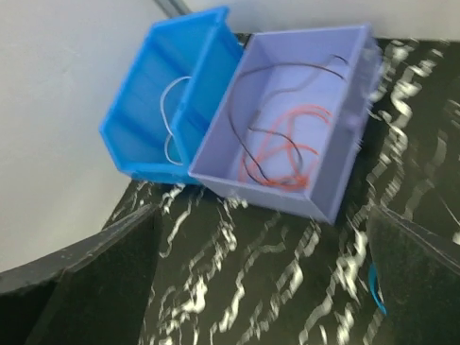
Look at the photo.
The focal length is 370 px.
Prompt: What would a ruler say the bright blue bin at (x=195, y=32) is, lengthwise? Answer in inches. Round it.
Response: 10 in.

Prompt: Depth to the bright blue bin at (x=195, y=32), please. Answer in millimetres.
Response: 568 mm.

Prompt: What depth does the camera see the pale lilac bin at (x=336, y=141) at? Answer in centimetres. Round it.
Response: 39 cm.

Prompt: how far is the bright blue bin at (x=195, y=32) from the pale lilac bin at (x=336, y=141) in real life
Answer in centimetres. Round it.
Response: 31 cm.

